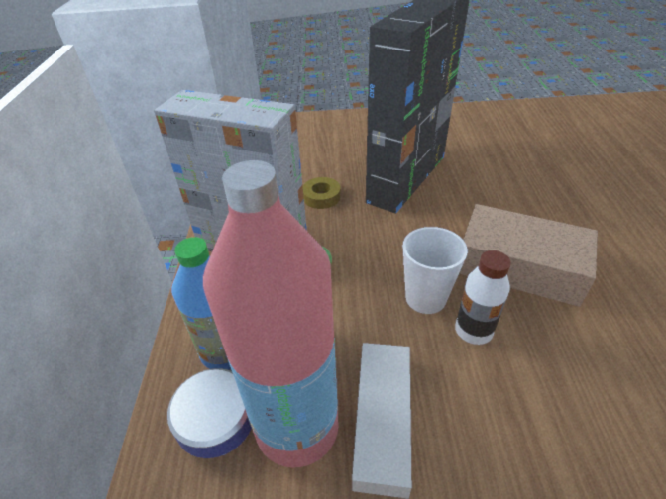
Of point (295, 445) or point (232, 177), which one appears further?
point (295, 445)

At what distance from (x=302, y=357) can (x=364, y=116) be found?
747 mm

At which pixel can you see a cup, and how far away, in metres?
[428,280], 0.510 metres

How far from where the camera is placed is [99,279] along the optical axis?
932 millimetres

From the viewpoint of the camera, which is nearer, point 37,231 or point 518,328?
point 518,328

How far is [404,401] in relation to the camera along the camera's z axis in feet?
1.473

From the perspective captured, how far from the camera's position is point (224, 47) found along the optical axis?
4.579ft

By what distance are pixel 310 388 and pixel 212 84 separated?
1134 mm

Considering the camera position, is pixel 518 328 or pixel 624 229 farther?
pixel 624 229

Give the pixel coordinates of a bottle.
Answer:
[275, 318]

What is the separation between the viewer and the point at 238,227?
25.7 cm

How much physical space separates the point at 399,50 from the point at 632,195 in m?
0.463

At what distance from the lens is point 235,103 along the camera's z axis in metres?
0.513

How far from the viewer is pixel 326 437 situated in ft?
1.370

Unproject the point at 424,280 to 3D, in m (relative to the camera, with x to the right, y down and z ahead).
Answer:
(0.105, 0.036, 0.513)

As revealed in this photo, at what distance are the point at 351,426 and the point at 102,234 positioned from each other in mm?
755

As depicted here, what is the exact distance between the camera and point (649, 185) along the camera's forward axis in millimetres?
742

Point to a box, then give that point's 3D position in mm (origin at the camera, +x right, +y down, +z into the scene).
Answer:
(535,252), at (252, 4, 561)

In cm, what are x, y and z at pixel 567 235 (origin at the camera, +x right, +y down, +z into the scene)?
(30.2, -1.8, 58.3)

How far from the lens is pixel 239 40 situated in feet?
5.443
